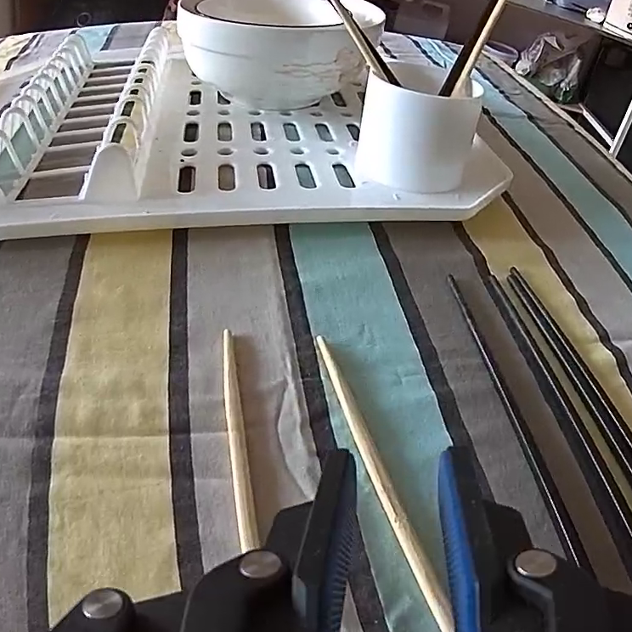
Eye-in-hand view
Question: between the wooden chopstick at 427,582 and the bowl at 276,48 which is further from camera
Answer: bowl

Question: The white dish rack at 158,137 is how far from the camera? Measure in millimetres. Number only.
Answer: 293

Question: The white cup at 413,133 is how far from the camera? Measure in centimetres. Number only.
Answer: 27

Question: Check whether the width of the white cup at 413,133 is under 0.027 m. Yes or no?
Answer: no

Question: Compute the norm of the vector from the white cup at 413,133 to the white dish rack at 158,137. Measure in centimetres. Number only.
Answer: 16

